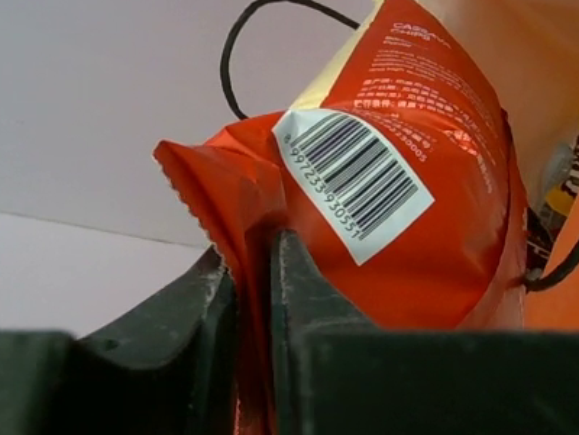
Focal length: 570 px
Query: Which one is more in the foreground, the spot at (2, 123) or the spot at (459, 116)?
Result: the spot at (459, 116)
Query: depth check: the spot at (90, 122) vs the spot at (323, 132), which is farther
Result: the spot at (90, 122)
Query: Does the spot at (256, 77) appear closer to the camera than the spot at (327, 215) in this picture? Reply YES or NO.
Result: NO
Query: Estimate how far from the lens the spot at (3, 99) is. No need to be exact.
Result: approximately 20 inches
Query: dist the spot at (90, 122) to the spot at (256, 77)? No need to be exact.
Result: approximately 7 inches
